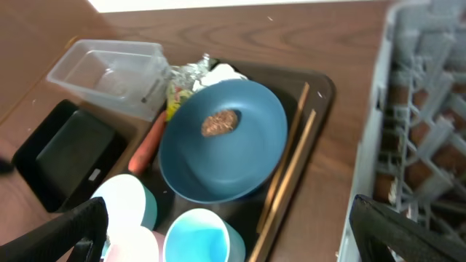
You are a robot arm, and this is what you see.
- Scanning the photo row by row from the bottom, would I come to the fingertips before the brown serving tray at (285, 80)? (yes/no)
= Yes.
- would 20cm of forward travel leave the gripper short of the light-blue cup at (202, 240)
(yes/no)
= No.
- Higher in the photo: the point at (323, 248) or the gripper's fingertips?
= The gripper's fingertips.
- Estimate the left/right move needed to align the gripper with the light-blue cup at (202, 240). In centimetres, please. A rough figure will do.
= left: 4
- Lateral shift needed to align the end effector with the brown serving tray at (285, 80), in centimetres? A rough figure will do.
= right: 9
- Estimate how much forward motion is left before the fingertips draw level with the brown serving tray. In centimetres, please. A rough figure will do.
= 34
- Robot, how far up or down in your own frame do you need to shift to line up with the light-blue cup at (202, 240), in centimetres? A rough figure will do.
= down: 18
